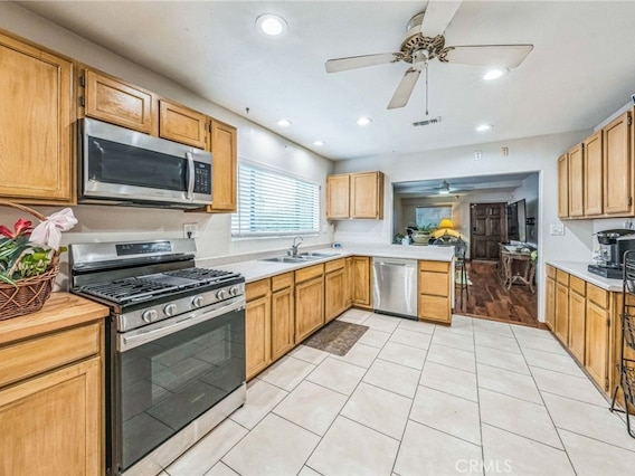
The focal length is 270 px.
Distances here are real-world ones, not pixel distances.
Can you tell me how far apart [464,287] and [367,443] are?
15.6 ft

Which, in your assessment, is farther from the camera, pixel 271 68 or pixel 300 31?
pixel 271 68

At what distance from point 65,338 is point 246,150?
7.74ft

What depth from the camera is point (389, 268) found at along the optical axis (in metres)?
3.76

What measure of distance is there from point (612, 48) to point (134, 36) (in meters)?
3.11

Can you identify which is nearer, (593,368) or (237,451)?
(237,451)

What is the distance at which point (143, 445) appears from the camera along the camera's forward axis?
1.38 m

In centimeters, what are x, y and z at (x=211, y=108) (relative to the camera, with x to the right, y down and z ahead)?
(-102, -125, 263)

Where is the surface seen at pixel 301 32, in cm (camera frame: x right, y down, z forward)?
(-10, -126, 167)

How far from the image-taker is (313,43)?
176 cm

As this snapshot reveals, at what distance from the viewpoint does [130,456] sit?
133 centimetres

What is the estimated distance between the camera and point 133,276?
189cm

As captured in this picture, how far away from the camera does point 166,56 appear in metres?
1.94

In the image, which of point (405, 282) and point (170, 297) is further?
point (405, 282)

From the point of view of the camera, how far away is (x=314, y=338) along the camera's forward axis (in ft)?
10.2

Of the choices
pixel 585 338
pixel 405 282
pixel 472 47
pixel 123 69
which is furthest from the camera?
pixel 405 282

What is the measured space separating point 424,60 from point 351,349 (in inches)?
100

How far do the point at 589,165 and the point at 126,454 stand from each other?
417 centimetres

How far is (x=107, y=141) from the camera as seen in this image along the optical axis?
1.59 m

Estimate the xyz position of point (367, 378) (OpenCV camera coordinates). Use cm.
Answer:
(42, 119, 230)

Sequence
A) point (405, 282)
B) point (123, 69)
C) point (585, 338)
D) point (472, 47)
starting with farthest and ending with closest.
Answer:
point (405, 282) → point (585, 338) → point (123, 69) → point (472, 47)

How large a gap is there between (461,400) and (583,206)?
2.35 meters

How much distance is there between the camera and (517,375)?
2326 mm
